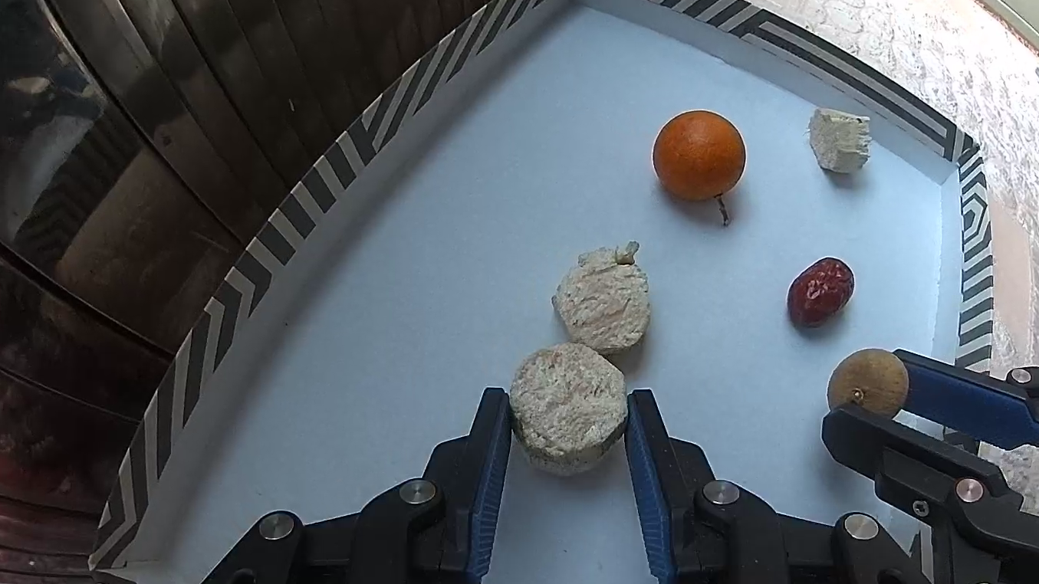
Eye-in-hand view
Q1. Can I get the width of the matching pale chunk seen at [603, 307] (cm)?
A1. ~2.7 cm

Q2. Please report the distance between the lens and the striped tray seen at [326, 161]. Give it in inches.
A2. ~5.1 in

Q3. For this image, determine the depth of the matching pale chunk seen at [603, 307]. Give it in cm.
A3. ~13.4 cm

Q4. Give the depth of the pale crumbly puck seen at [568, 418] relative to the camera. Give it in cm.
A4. ~11.2 cm

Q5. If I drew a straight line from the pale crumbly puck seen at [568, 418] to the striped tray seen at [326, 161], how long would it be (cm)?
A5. ~10.6 cm

